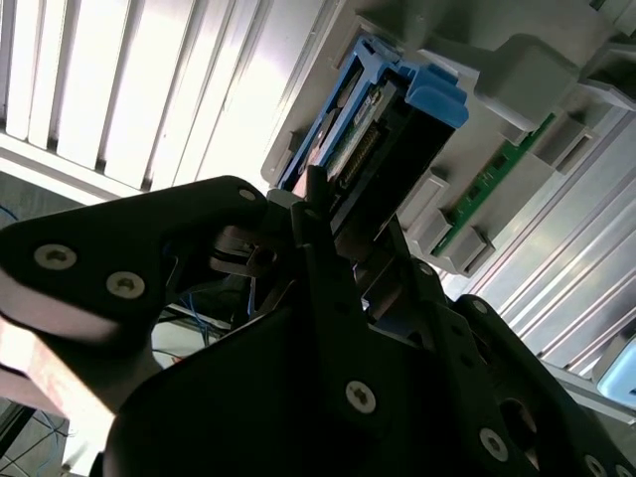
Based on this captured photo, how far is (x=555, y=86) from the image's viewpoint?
0.497 ft

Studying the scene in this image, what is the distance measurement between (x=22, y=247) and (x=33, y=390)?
3.0 centimetres

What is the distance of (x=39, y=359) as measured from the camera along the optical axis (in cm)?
6.6

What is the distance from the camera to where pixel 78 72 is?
292 millimetres

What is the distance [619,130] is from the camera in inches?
11.91

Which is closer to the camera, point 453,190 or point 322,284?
point 322,284

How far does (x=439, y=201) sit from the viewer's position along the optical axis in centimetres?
32.9

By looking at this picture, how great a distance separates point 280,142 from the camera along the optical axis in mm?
308

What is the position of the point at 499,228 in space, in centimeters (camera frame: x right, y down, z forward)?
(15.8, -0.7, 34.1)

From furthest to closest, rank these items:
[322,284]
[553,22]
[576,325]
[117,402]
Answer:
[576,325], [553,22], [322,284], [117,402]

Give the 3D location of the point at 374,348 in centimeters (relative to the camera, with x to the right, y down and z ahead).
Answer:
(1.1, 2.2, 7.9)

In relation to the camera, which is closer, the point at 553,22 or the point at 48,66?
the point at 553,22

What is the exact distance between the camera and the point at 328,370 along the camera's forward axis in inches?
2.65

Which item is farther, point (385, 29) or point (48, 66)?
point (48, 66)

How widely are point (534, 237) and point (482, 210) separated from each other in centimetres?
6.2

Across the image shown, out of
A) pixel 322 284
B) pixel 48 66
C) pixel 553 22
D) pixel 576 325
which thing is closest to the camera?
pixel 322 284

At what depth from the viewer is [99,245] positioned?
0.074 m

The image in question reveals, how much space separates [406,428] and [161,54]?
0.301 m

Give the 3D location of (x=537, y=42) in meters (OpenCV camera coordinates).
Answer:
(0.083, -0.073, 0.147)

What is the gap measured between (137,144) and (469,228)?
11.34 inches

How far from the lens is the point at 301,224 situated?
11.0 cm

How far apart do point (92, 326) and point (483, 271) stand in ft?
1.198

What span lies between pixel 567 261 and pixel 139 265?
1.296ft
